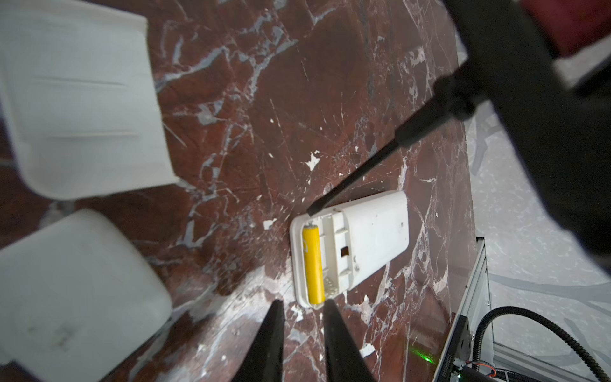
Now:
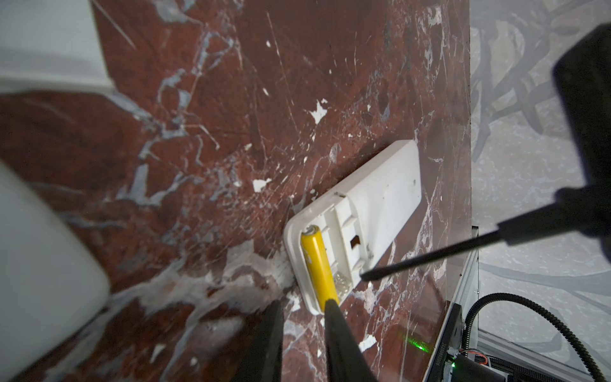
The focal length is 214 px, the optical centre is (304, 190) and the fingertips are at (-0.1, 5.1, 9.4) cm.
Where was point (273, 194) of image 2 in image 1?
[278, 230]
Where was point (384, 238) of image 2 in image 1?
[371, 259]
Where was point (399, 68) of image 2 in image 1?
[384, 110]
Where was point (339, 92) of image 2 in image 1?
[329, 142]
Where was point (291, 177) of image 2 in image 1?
[292, 214]
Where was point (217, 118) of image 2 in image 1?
[237, 181]
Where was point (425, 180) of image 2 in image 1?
[417, 200]
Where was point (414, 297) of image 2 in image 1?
[412, 309]
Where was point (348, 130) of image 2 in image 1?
[339, 170]
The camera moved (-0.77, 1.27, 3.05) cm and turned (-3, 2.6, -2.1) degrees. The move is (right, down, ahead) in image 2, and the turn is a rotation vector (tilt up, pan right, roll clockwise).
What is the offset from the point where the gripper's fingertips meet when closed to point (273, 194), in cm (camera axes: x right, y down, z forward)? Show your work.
Match in image 1: (278, 230)
Lens distortion: small, but non-square pixels can throw off triangulation
Depth ≈ 9.5 cm
Right of the camera = (x - centre x) * depth / focal length = (273 - 304) * 9.5 / 214 = -1.4 cm
Down from the camera = (y - centre y) * depth / focal length = (194 - 190) * 9.5 / 214 = 0.2 cm
From the fingertips = (right, down, depth) - fingertips = (-1.4, 0.2, 9.5) - (-0.1, 5.1, 9.4) = (-1.3, -4.9, 0.1) cm
If I closed now, would that point be between the fingertips? no
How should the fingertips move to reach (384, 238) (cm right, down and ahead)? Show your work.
Match in image 1: (371, 259)
Lens distortion: small
Without the rotation = (371, 259) rotated by (3, -2.6, 2.1) degrees = (357, 248)
Shift in x = 357 - 384 = -27 px
Pixels from centre = 357 - 304 = 53 px
Depth = (focal length * move right - pixels from centre * move ahead) / shift = (214 * (-0.77) - 53 * 3.05) / (-27) = (-164.78 - 161.65) / (-27) = -326.43 / (-27) = 12.1 cm
Right of the camera ≈ 4.5 cm
Down from the camera ≈ 2.5 cm
From the fingertips = (right, down, depth) - fingertips = (4.5, 2.5, 12.1) - (-0.1, 5.1, 9.4) = (4.6, -2.6, 2.7) cm
If I closed now, would that point be between the fingertips? no
